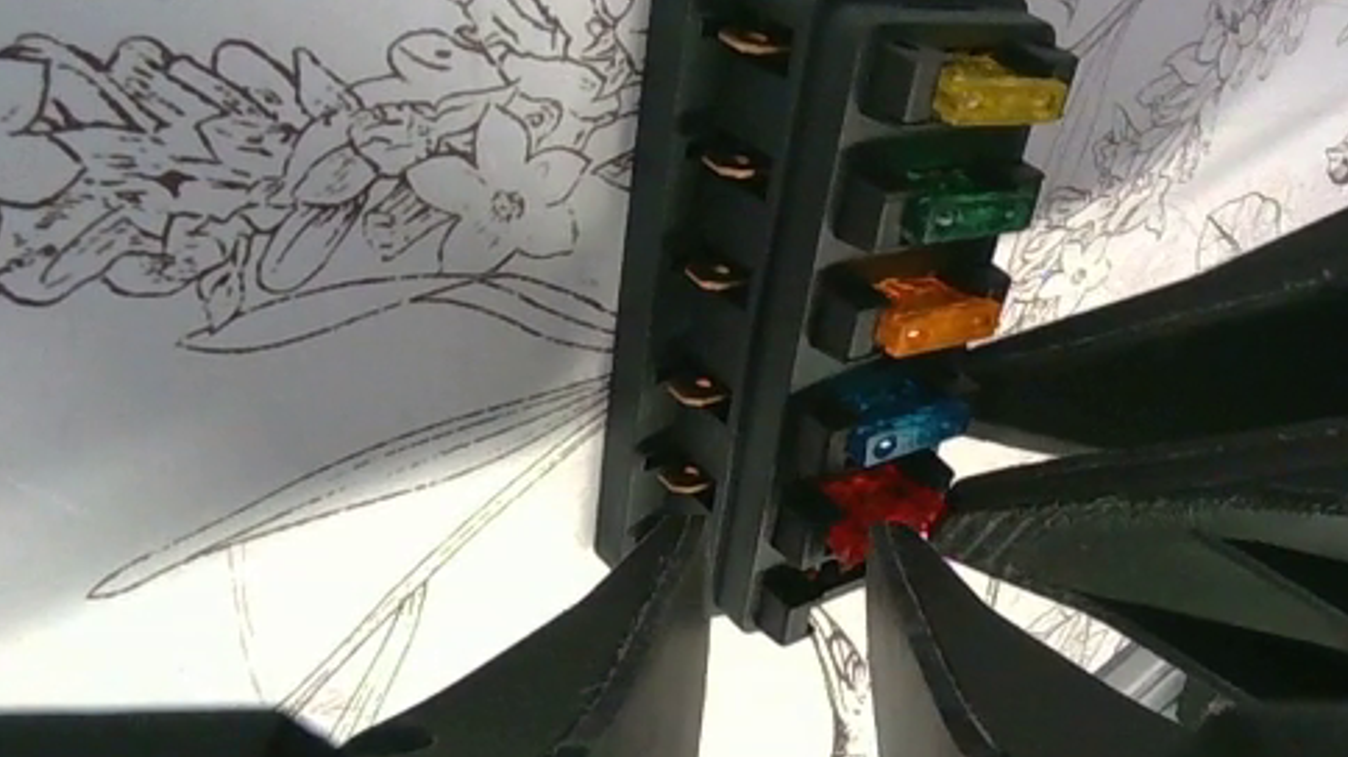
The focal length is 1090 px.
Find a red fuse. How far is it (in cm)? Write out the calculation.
Position in the image: (881, 493)
Opposite edges: (835, 525), (946, 497)
Apparent span = √((946 - 835)² + (525 - 497)²) = 114 px
Physical span ≈ 1.6 cm
Depth = focal length · physical span / apparent span = 1090 · 1.6 / 114 = 15.3 cm
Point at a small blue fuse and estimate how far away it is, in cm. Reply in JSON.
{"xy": [903, 416], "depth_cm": 14.4}
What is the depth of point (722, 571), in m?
0.155
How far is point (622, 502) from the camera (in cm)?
16.1
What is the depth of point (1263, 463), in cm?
13.7
